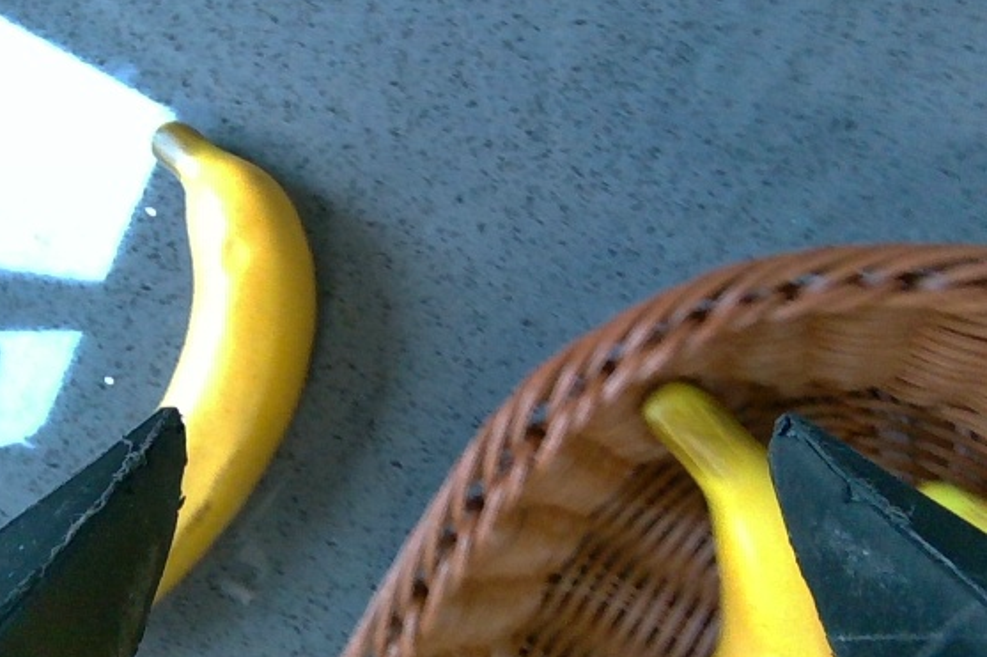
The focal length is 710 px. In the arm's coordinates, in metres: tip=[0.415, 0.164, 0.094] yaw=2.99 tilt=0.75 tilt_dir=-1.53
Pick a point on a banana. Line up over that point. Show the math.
Banana: pixel (245, 355)
Going straight down, the gripper lands at: (504, 429)
Error right in the picture ~ -0.083 m
Error up in the picture ~ 0.022 m
Picture right, in the arm's axes = (cos(yaw), sin(yaw)) = (cos(2.99), sin(2.99)) = (-0.989, 0.151)
Picture up, in the arm's axes = (-sin(yaw), cos(yaw)) = (-0.151, -0.989)
Move = error right * picture right + error up * picture up = -0.083 * (-0.989, 0.151) + 0.022 * (-0.151, -0.989) = (0.079, -0.034) m
Goal = tip + move = (0.415, 0.164) + (0.079, -0.034) = (0.494, 0.130) m
Length of the move = sqrt(0.079**2 + (-0.034)**2) = 0.086 m
Already lined up (within 0.02 m)? 0.086 >= 0.02, so no
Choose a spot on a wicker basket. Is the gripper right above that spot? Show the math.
Wicker basket: pixel (555, 567)
Going straight down, the gripper lands at: (504, 429)
Error right in the picture ~ 0.012 m
Error up in the picture ~ -0.042 m
Picture right, in the arm's axes = (cos(yaw), sin(yaw)) = (cos(2.99), sin(2.99)) = (-0.989, 0.151)
Picture up, in the arm's axes = (-sin(yaw), cos(yaw)) = (-0.151, -0.989)
Move = error right * picture right + error up * picture up = 0.012 * (-0.989, 0.151) + (-0.042) * (-0.151, -0.989) = (-0.006, 0.043) m
Goal = tip + move = (0.415, 0.164) + (-0.006, 0.043) = (0.409, 0.207) m
Length of the move = sqrt((-0.006)**2 + 0.043**2) = 0.043 m
Lined up (within 0.02 m)? 0.043 >= 0.02, so no
